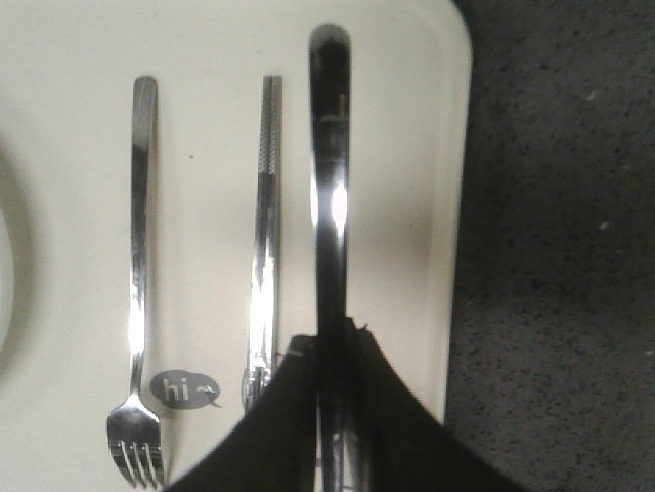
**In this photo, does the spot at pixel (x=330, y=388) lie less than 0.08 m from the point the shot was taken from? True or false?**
false

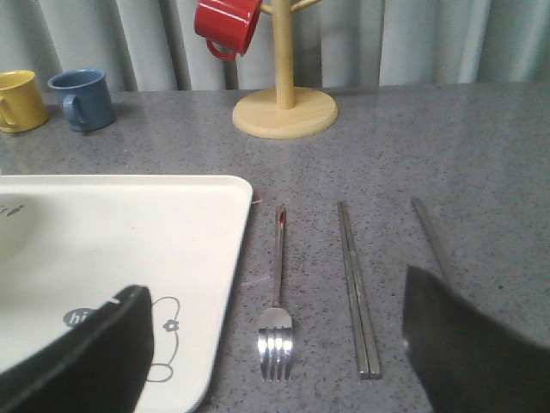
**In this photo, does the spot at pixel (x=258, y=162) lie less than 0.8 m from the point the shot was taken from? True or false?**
true

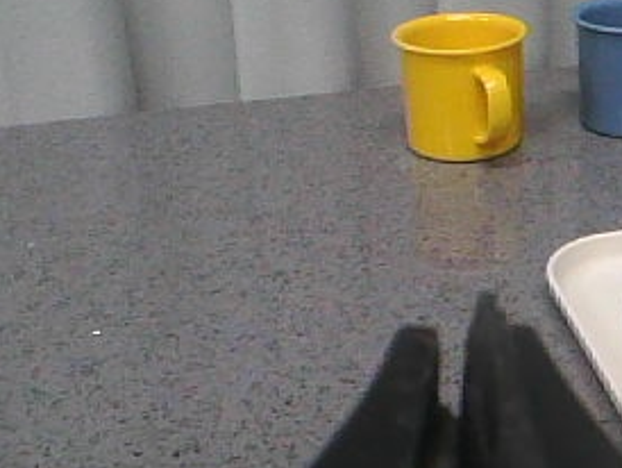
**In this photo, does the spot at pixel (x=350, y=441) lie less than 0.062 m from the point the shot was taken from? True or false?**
false

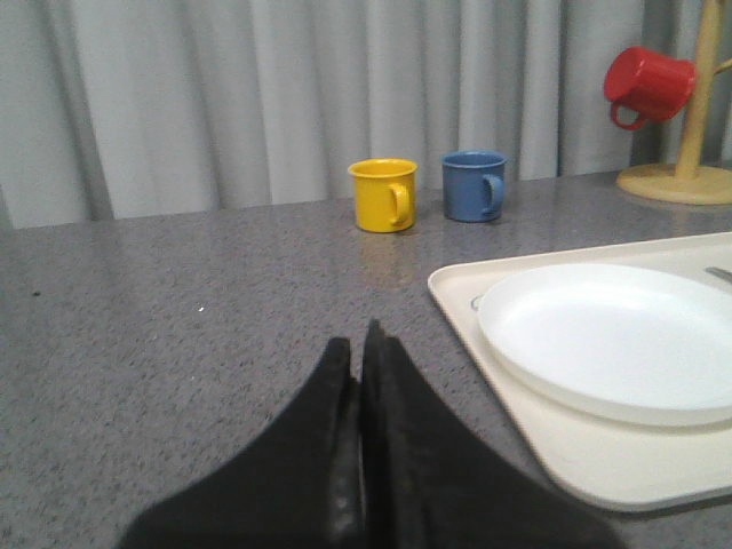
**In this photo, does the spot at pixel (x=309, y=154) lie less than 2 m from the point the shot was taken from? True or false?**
true

